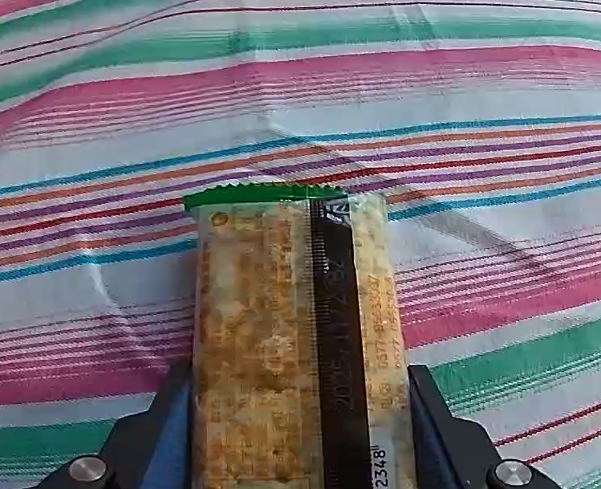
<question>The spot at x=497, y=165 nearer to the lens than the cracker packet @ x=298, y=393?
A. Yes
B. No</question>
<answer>B</answer>
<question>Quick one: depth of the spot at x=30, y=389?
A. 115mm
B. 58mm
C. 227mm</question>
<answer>A</answer>
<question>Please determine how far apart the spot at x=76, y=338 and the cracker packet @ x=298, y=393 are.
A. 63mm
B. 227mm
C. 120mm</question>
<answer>A</answer>
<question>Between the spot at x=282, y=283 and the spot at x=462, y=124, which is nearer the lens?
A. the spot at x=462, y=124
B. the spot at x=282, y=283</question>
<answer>B</answer>
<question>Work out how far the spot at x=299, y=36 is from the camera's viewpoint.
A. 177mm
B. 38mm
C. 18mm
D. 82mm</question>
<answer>A</answer>
